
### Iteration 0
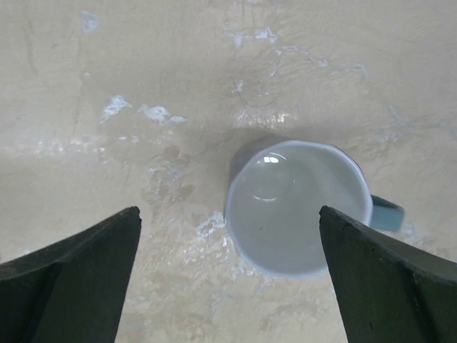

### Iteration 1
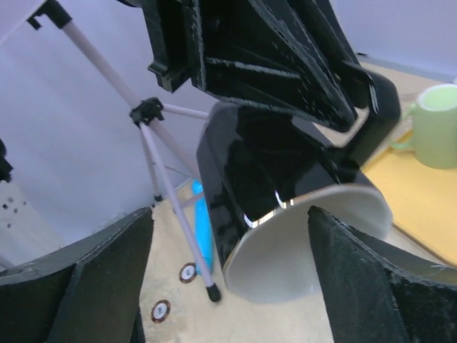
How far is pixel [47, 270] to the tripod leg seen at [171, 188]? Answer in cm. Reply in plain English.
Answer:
I'd say 43.1 cm.
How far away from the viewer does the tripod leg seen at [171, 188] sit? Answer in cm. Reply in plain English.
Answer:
The tripod leg seen at [171, 188] sits about 50.0 cm away.
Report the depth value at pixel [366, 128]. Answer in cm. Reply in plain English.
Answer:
About 12.1 cm.
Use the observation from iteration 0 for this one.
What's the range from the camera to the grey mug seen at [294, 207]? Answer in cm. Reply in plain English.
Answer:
Around 28.1 cm.
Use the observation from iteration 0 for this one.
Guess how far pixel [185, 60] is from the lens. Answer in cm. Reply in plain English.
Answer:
Roughly 26.4 cm from the viewpoint.
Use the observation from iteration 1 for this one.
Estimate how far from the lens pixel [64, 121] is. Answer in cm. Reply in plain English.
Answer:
Estimated at 65.6 cm.
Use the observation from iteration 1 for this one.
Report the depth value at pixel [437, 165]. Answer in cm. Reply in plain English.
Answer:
The depth is 45.4 cm.
